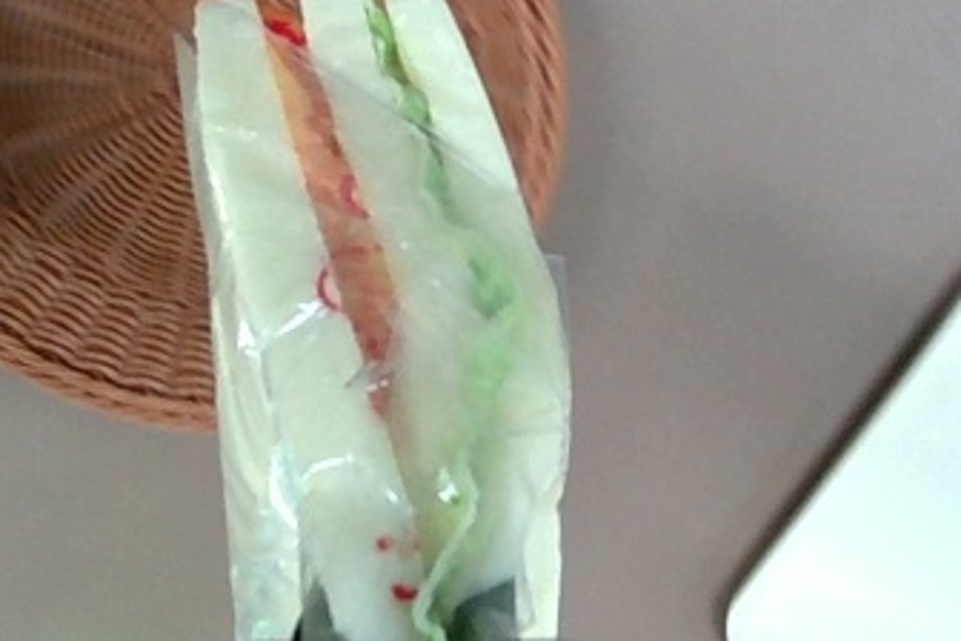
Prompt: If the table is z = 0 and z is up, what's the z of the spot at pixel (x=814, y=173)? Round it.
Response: Approximately 0 inches.

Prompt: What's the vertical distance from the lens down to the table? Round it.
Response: Approximately 19 inches.

